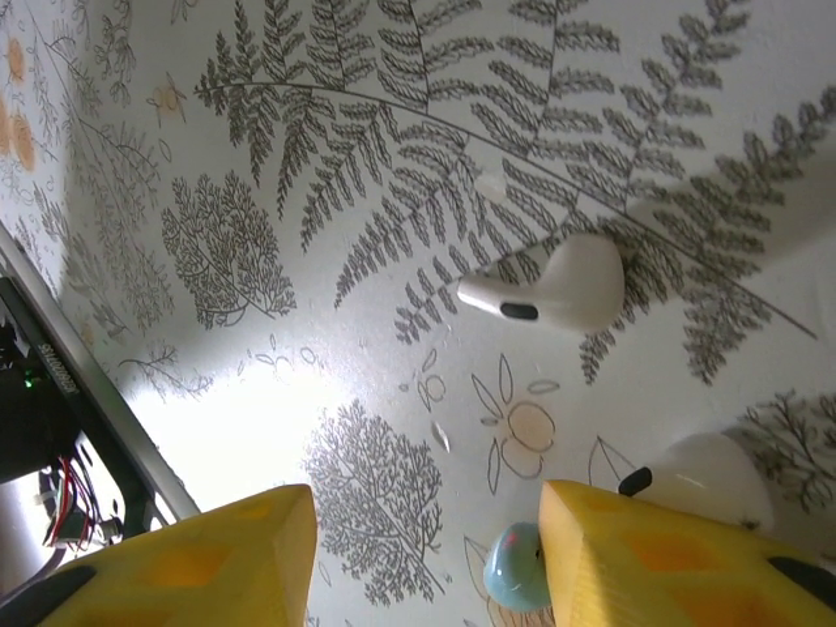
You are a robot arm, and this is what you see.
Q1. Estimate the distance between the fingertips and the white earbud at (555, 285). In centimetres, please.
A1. 4.6

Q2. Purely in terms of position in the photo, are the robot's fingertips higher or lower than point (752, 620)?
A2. higher

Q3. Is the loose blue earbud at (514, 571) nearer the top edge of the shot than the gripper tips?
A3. no

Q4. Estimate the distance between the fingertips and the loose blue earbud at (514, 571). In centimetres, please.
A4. 2.8

